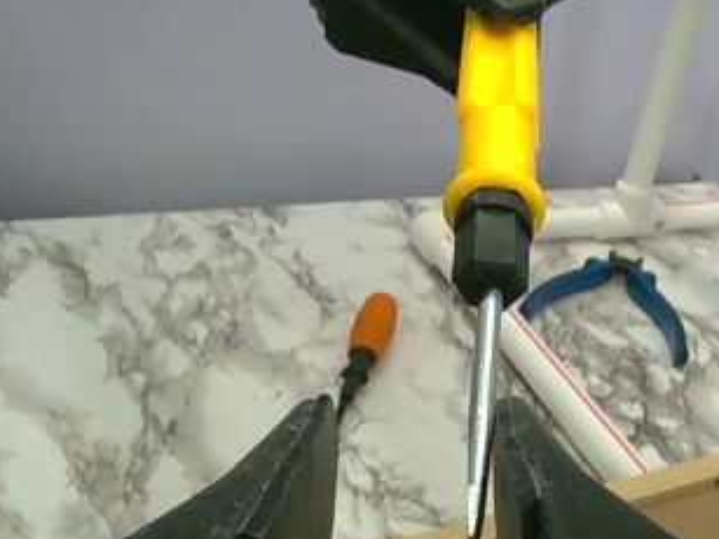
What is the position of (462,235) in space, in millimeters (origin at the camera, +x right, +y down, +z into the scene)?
(18, -6, 159)

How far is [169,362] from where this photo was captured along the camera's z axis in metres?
0.592

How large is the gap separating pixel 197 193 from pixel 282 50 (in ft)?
0.478

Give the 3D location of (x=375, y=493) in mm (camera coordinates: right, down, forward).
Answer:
(9, 122, 498)

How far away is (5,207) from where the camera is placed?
0.783 m

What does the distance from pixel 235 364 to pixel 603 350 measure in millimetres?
256

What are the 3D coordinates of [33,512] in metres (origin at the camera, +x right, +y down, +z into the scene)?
(-0.162, 0.122, 0.471)

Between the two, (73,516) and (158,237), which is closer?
(73,516)

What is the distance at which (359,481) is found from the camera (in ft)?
1.656

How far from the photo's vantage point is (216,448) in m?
0.521

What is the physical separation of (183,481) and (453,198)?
371mm

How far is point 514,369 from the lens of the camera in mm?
606

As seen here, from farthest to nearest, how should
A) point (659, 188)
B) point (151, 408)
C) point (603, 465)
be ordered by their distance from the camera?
point (659, 188)
point (151, 408)
point (603, 465)

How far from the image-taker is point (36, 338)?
1.978ft

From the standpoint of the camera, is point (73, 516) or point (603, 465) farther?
point (603, 465)

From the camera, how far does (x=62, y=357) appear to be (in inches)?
23.10

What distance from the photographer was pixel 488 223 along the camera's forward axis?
0.514 feet

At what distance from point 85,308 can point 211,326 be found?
8.6 centimetres

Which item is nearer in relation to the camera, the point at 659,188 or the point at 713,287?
the point at 713,287

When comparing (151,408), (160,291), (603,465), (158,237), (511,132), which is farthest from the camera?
(158,237)

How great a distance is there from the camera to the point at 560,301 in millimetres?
699

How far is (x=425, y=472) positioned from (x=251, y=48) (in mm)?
421

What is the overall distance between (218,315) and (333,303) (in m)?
0.082
